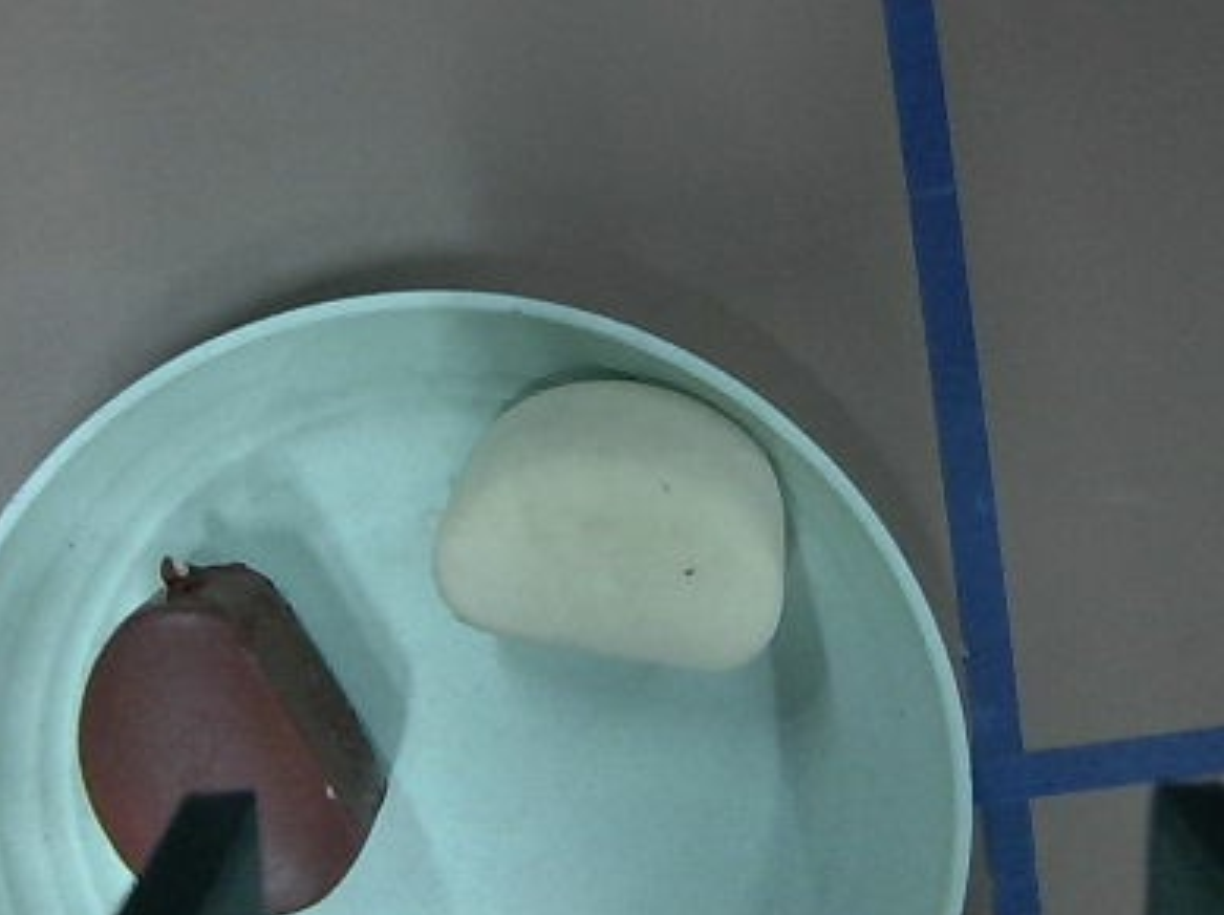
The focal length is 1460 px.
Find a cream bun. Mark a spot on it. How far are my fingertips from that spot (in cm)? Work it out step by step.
Where the fingertips would meet: pixel (693, 822), depth ≈ 16.0 cm
Cream bun: pixel (612, 520), depth ≈ 25.1 cm
Ahead = object depth - fingertip depth = 25.1 - 16.0 = 9.1 cm
Right of the fingertips ≈ -0.7 cm
Down from the fingertips ≈ -1.9 cm
Distance = √(ahead² + right² + down²) = √(9.1² + (-0.7)² + (-1.9)²) = 9.3 cm
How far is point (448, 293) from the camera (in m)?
0.266
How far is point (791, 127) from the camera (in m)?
0.288
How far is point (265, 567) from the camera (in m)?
0.289
